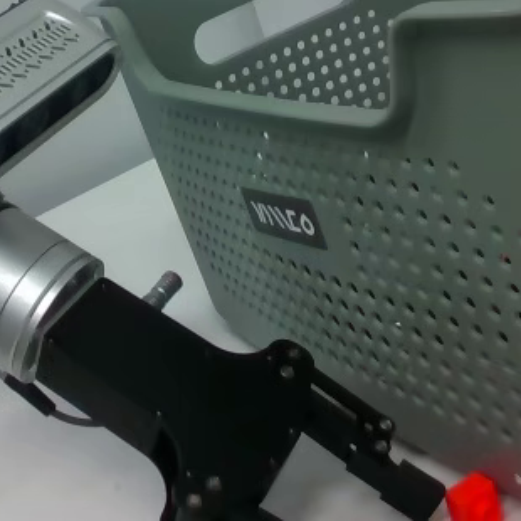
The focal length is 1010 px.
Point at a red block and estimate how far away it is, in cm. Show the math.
Location: (473, 498)
Opposite edges: (446, 496), (499, 496)
Apparent size = 499 - 446 = 53 px
Actual size: about 1.9 cm
Distance = focal length * actual size / apparent size = 1010 * 1.9 / 53 = 36.2 cm
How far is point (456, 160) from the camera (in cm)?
30.8
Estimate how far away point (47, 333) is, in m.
0.40
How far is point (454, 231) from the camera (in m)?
0.33
